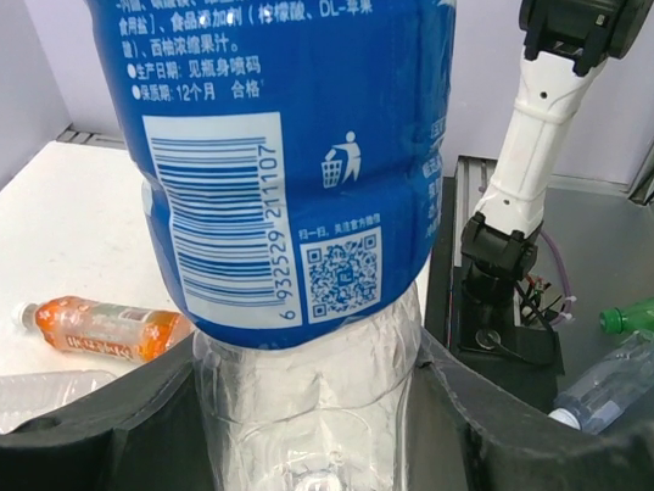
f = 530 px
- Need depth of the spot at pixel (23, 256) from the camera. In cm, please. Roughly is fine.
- Roughly 76 cm.
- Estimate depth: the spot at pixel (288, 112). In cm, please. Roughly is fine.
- The depth is 7 cm.
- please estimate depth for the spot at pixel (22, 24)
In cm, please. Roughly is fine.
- 89 cm from the camera.
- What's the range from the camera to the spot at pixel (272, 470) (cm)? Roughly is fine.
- About 11 cm from the camera.
